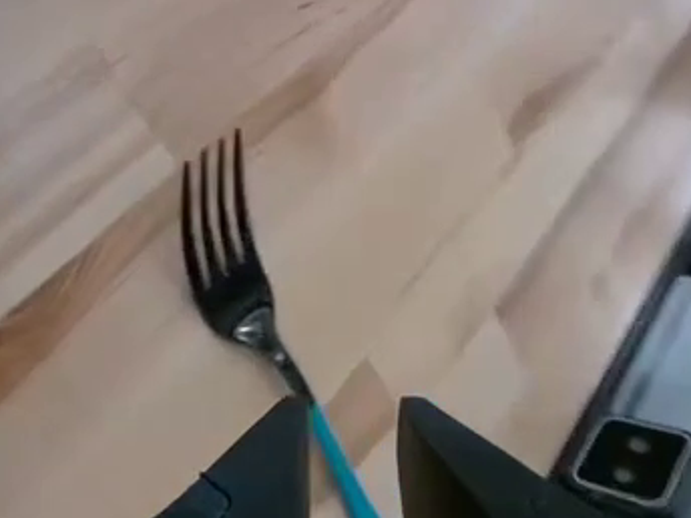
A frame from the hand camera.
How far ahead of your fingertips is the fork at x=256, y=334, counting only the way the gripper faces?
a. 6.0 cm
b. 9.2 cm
b
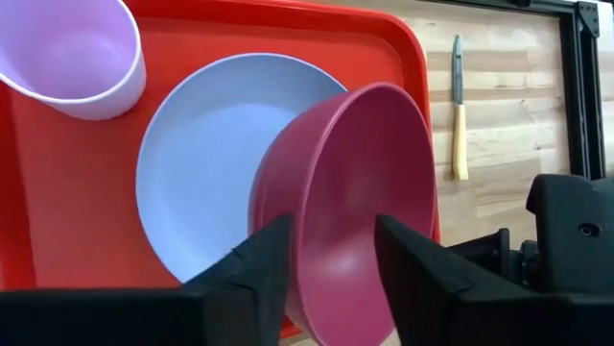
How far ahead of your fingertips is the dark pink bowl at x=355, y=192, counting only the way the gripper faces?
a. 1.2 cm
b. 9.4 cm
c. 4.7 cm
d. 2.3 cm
b
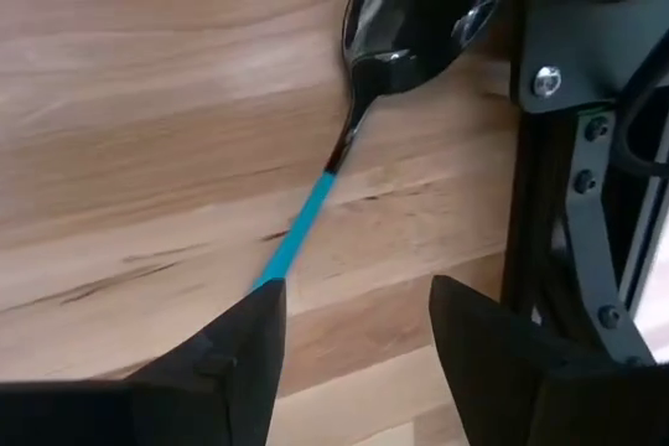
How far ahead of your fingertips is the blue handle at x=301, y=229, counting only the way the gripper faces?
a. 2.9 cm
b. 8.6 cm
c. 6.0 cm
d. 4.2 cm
d
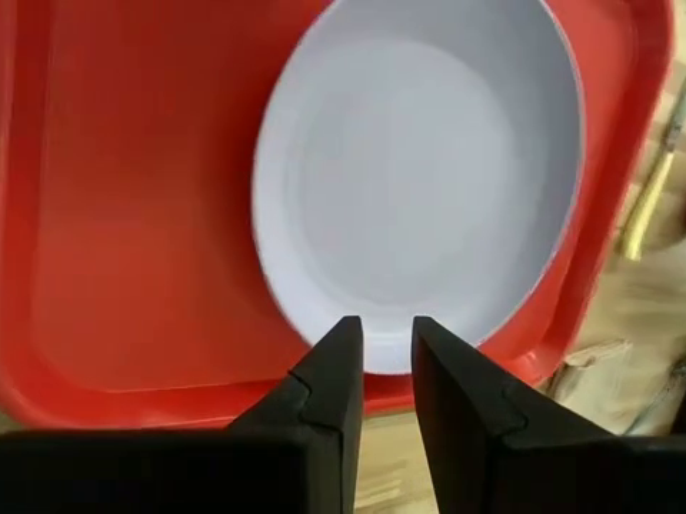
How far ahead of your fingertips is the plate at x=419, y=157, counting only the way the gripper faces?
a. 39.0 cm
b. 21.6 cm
b
